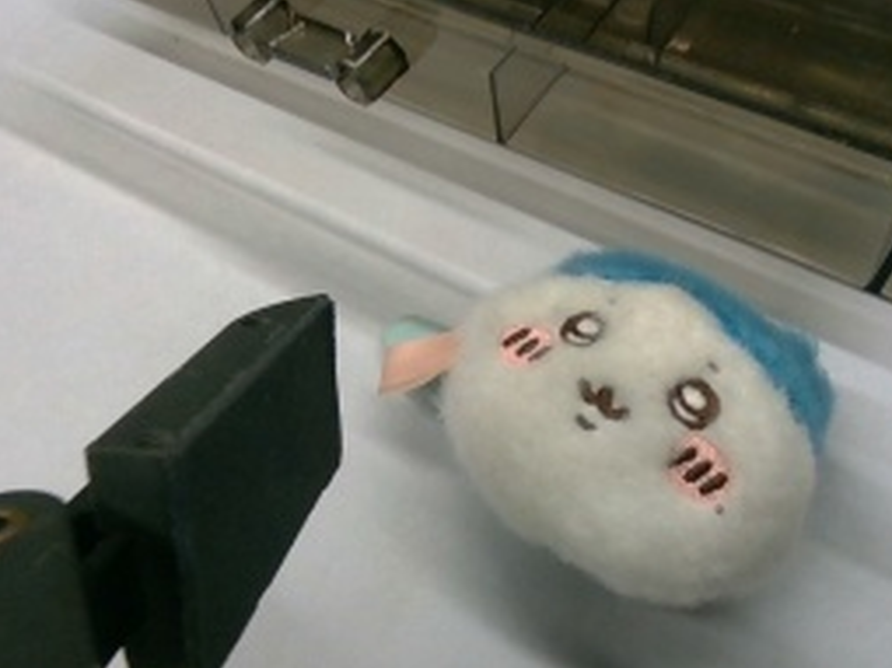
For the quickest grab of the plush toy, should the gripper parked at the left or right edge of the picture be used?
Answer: right
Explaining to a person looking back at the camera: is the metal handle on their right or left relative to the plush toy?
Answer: right
